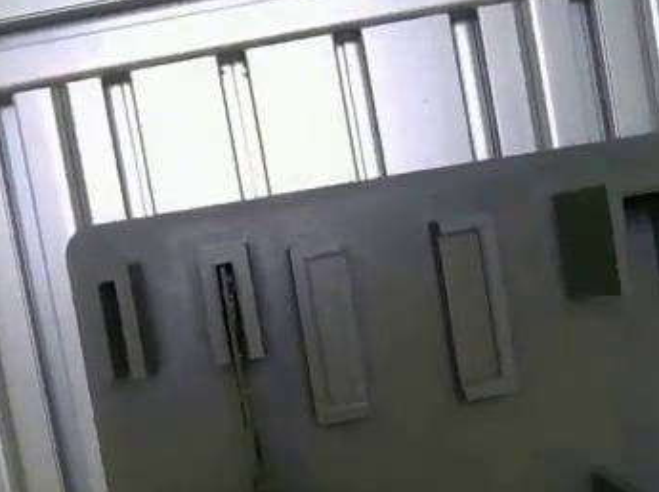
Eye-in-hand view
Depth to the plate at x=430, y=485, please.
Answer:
~25.1 cm.
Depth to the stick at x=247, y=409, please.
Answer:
~24.4 cm.
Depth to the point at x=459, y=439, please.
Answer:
~25.3 cm.
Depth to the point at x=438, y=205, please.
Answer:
~25.5 cm.
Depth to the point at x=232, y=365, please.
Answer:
~24.6 cm.
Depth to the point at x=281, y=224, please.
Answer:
~24.9 cm.
